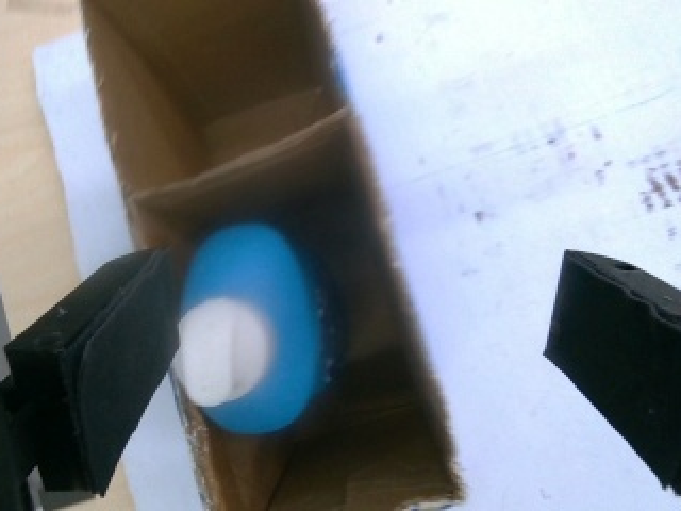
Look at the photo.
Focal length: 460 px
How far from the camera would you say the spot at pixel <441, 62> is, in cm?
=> 35.0
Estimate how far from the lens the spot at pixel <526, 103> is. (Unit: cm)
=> 34.4
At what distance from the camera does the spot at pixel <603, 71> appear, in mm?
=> 344
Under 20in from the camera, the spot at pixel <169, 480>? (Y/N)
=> Y
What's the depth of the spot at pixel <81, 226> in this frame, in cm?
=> 36.0
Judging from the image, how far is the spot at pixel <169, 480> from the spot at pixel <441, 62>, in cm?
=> 37.3
